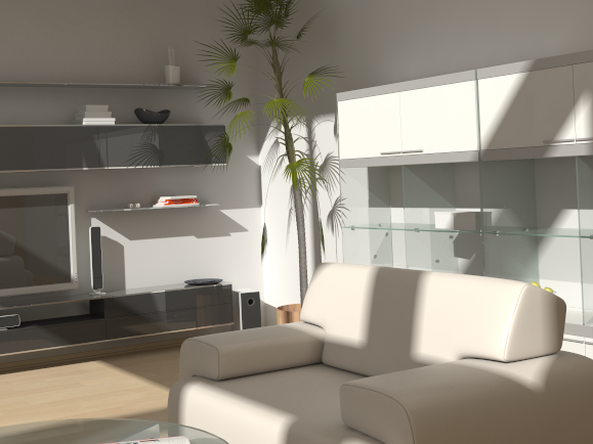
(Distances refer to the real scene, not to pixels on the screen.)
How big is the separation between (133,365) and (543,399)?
3.72 m

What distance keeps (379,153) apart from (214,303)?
79.4 inches

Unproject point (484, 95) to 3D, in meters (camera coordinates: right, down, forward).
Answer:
(0.96, -0.65, 4.69)

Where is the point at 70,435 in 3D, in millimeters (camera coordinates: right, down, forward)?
(-791, 745, 3178)

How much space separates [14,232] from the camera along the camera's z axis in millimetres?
6130

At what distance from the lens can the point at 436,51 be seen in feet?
18.1

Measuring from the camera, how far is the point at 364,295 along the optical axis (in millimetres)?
3796

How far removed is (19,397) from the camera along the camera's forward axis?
5.37 m

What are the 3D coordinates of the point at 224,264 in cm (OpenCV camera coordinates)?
(-57, 33, 716)

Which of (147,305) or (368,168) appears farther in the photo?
(147,305)

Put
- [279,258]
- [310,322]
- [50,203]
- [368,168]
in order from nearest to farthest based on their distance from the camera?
1. [310,322]
2. [368,168]
3. [50,203]
4. [279,258]

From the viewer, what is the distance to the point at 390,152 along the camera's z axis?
209 inches

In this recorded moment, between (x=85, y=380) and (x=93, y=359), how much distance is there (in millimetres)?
672

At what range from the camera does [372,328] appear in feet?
12.1

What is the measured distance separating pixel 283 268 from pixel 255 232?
40 centimetres

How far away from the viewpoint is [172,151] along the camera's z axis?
655 centimetres

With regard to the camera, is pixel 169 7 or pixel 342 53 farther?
pixel 169 7

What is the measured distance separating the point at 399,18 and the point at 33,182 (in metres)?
2.75

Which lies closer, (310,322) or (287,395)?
(287,395)

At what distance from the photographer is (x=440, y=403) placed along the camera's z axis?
2805 mm

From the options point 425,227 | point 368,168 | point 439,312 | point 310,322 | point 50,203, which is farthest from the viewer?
point 50,203

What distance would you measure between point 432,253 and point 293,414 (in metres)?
2.42

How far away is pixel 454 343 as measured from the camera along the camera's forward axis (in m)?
3.30
